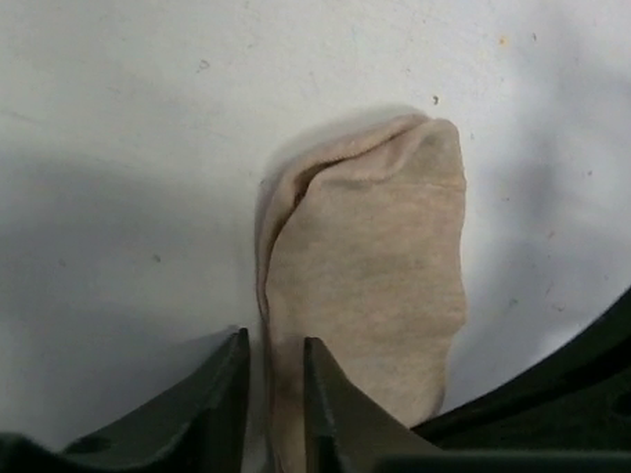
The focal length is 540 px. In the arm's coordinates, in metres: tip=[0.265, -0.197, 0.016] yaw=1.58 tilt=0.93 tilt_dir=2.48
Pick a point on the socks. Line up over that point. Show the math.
Socks: at (368, 266)
Going straight down, the gripper lands at: (262, 342)
Gap right in the image ≈ 0.037 m
Gap up in the image ≈ 0.019 m
Image right, in the arm's axes = (cos(yaw), sin(yaw)) = (cos(1.58), sin(1.58)) = (-0.009, 1.000)
Image up, in the arm's axes = (-sin(yaw), cos(yaw)) = (-1.000, -0.009)
Move = gap right × image right + gap up × image up = 0.037 × (-0.009, 1.000) + 0.019 × (-1.000, -0.009) = (-0.019, 0.037) m
Target = tip + move = (0.265, -0.197) + (-0.019, 0.037) = (0.246, -0.160) m
Length of the move = √((-0.019)² + 0.037²) = 0.042 m
Lined up already (within 0.02 m)? 0.042 ≥ 0.02, so no
